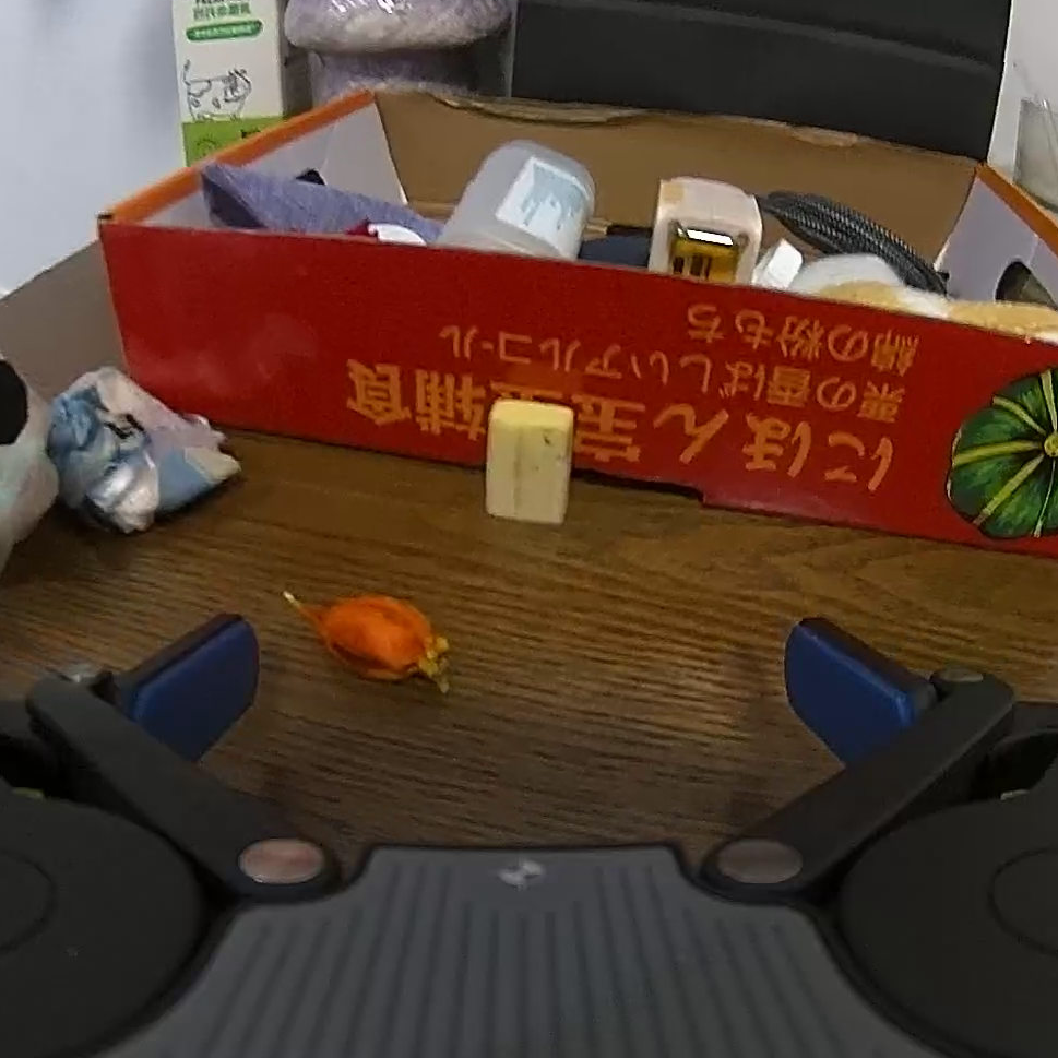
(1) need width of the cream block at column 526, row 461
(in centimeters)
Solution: 2.3 cm
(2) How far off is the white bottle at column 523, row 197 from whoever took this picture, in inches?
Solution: 9.8 in
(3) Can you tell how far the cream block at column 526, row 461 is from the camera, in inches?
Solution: 8.4 in
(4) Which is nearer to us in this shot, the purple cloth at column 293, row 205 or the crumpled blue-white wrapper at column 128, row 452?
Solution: the crumpled blue-white wrapper
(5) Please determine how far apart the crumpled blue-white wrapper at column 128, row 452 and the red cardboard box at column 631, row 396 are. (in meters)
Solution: 0.142 m
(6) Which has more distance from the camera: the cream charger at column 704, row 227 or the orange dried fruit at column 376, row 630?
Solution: the cream charger
